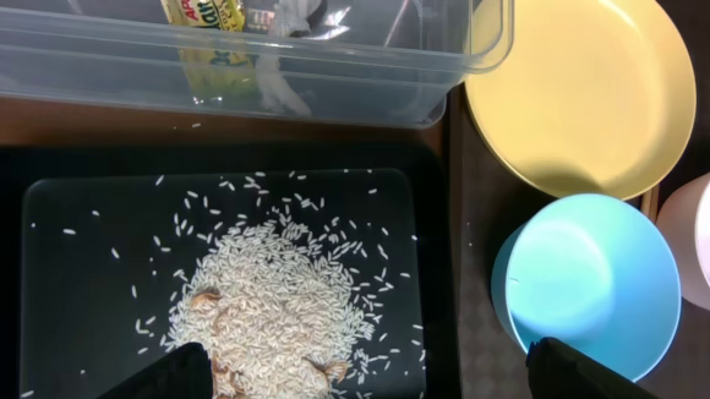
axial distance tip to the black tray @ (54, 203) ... 15.4 cm
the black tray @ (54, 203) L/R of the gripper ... Left
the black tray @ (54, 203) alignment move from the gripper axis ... Left 19.4 cm / down 2.6 cm
